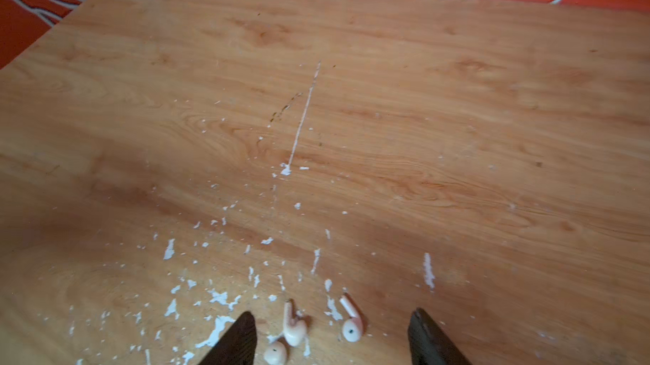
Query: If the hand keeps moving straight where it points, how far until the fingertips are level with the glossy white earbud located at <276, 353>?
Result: 6 cm
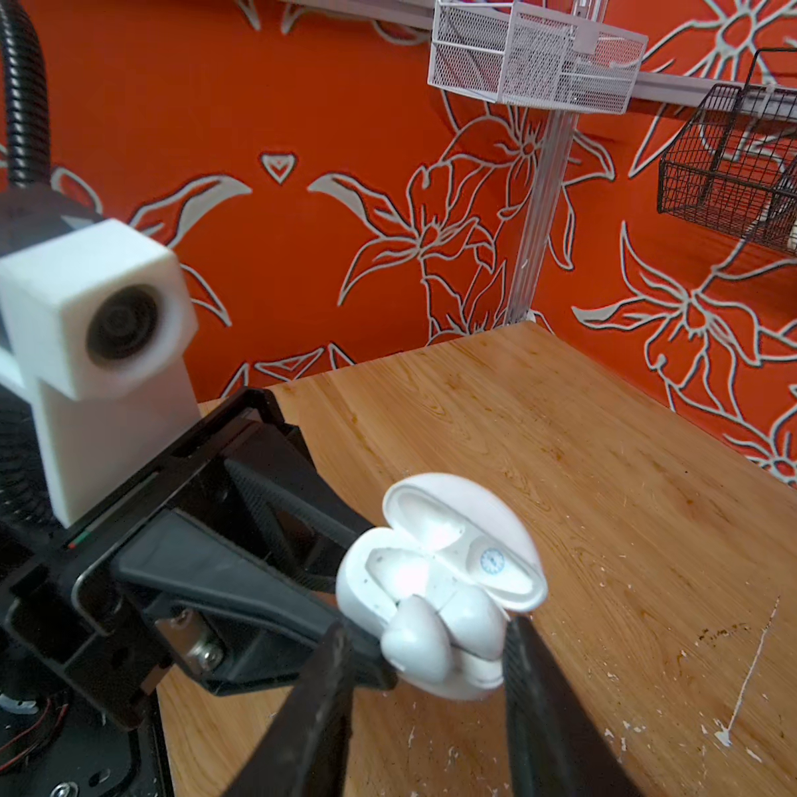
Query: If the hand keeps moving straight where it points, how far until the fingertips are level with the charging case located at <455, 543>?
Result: 3 cm
